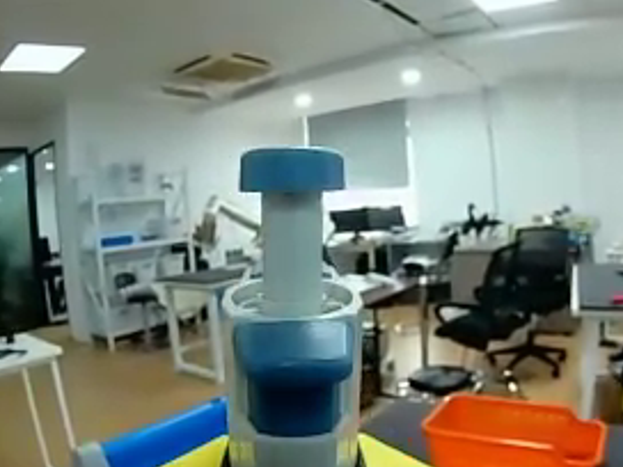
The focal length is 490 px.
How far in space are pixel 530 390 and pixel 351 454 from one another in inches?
123.01

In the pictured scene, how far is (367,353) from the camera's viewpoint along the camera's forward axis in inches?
116.49

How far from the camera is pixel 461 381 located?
2104 mm

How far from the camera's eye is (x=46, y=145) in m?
4.995

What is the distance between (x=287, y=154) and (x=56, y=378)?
1.958 metres

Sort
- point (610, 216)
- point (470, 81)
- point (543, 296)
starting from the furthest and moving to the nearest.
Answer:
point (470, 81) → point (610, 216) → point (543, 296)

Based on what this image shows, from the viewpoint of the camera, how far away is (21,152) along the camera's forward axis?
5.219 metres

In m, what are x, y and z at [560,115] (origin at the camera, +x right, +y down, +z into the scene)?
(2.681, -1.295, 4.669)

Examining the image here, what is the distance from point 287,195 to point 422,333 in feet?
9.877

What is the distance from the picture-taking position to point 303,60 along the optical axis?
4.394 m

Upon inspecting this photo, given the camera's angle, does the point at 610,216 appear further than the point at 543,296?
Yes

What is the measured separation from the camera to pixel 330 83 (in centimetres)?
495.3

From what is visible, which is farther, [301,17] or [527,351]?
[301,17]

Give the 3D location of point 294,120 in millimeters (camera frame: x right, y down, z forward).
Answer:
(-233, -1604, 6759)

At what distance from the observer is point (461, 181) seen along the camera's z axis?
5.483 m

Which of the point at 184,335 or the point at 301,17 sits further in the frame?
the point at 184,335

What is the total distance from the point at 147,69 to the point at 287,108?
2.363 m

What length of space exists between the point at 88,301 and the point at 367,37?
3689 mm

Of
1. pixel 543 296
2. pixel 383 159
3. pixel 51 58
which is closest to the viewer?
pixel 543 296

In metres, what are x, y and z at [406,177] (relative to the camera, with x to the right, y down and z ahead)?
(1.175, -0.696, 5.923)

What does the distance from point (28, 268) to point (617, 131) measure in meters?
6.922

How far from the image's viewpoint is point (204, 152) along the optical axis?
568.9 cm

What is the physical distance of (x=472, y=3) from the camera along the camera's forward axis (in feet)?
10.341
